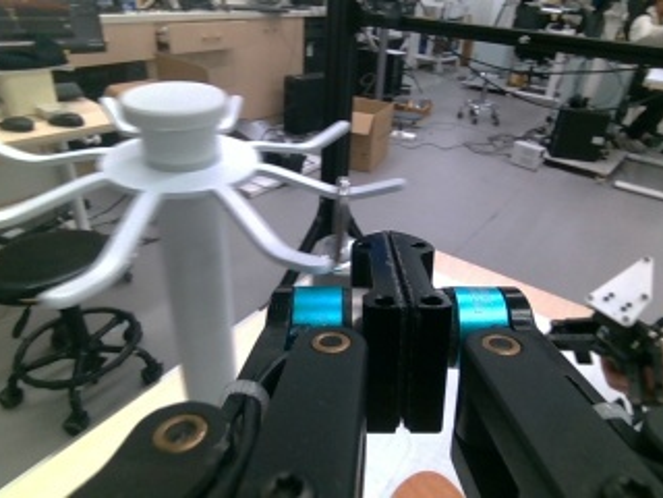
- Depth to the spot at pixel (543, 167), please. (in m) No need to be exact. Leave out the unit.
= 3.2
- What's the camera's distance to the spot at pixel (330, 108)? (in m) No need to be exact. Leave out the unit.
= 1.5
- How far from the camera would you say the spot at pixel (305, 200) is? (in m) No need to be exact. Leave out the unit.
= 2.5
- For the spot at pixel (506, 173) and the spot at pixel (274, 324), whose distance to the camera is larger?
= spot at pixel (506, 173)
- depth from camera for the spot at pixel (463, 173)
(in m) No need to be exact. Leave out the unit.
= 3.0
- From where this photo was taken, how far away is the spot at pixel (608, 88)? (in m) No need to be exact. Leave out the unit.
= 3.0
